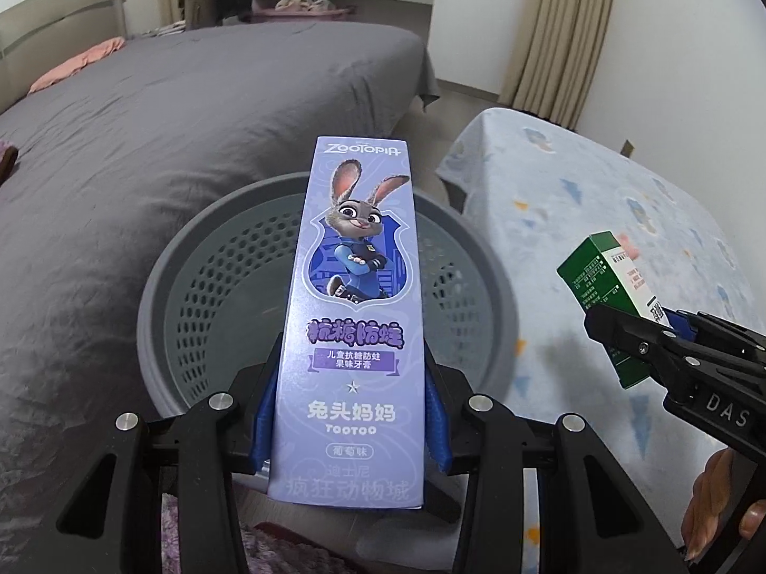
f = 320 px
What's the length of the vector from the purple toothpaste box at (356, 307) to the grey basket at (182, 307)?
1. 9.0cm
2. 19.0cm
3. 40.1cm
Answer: 2. 19.0cm
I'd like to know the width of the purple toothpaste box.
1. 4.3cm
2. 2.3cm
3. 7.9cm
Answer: 1. 4.3cm
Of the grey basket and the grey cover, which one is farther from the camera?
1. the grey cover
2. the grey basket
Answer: 1. the grey cover
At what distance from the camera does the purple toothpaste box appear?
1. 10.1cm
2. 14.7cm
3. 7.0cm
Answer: 1. 10.1cm
